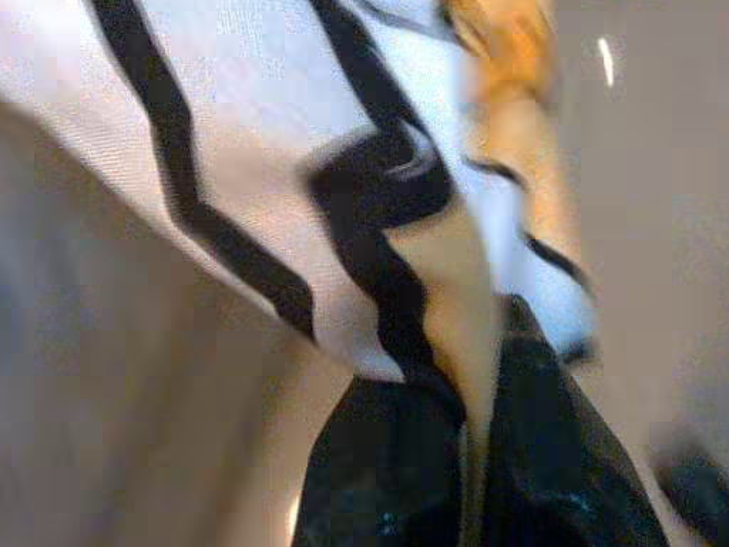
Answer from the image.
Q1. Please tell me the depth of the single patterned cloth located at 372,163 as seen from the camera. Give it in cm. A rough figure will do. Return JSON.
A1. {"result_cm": 7}

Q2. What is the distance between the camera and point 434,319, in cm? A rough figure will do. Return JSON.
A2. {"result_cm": 7}

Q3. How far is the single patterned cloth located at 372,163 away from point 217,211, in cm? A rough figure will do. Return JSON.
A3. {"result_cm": 2}

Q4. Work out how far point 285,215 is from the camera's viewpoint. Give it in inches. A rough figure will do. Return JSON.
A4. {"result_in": 3}

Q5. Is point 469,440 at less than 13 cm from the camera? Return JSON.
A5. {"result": true}

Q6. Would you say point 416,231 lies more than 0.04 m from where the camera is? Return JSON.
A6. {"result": true}

